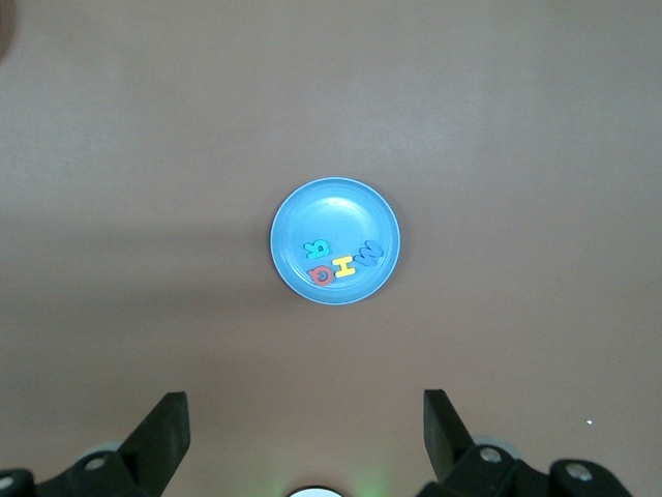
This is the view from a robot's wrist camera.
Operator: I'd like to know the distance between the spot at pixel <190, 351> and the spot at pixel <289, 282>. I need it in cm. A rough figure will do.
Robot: about 21 cm
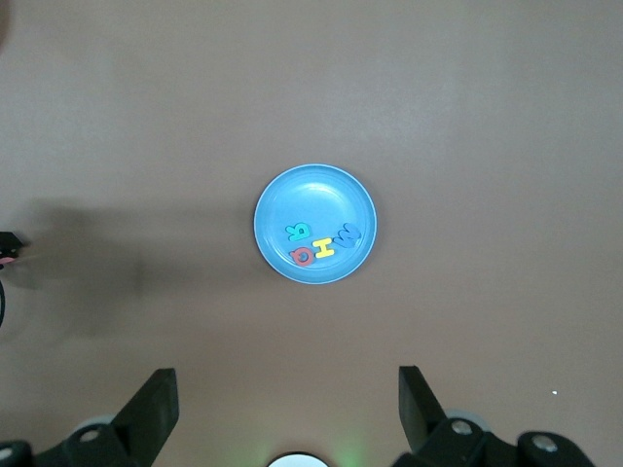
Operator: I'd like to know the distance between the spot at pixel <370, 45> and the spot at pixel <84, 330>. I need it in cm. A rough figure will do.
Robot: about 69 cm
